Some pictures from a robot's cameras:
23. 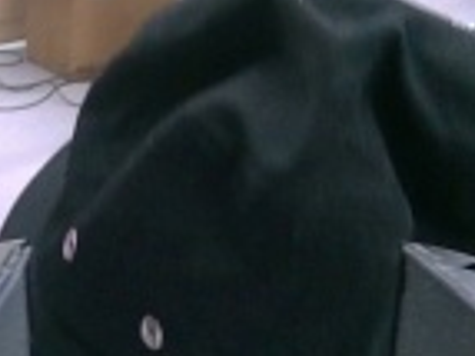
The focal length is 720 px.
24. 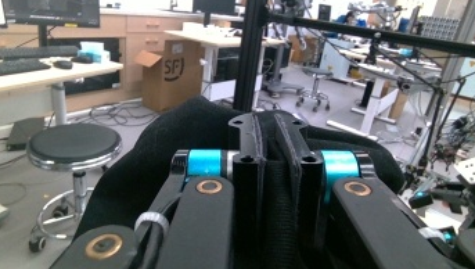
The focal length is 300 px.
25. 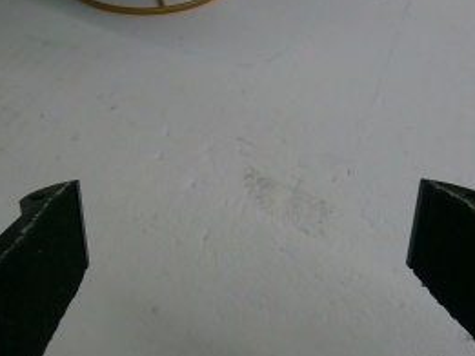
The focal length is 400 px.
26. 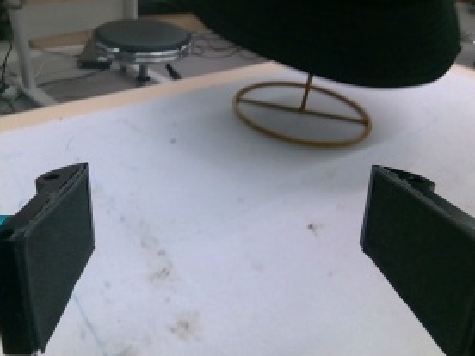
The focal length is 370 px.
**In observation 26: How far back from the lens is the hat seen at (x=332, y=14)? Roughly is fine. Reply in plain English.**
The hat seen at (x=332, y=14) sits about 301 mm away.

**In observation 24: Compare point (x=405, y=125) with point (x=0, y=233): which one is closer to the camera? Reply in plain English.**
I'd say point (x=0, y=233).

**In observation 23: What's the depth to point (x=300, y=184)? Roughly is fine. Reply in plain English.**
212 mm, roughly.

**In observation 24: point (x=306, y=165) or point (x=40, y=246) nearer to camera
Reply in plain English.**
Point (x=306, y=165).

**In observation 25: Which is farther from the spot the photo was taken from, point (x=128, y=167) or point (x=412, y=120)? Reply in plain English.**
point (x=412, y=120)

